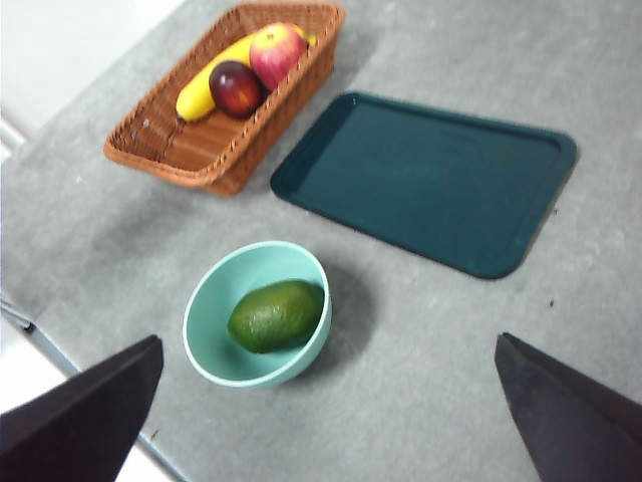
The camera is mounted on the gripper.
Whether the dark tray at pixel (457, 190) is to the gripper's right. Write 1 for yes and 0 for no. 1
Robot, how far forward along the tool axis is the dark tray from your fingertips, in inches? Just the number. 11.6
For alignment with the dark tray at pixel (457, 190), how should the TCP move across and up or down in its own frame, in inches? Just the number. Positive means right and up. [4.6, -1.4]
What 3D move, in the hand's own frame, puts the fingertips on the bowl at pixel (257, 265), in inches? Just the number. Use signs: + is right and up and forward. [-2.5, -3.6, 9.9]
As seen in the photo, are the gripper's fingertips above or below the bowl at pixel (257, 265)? below
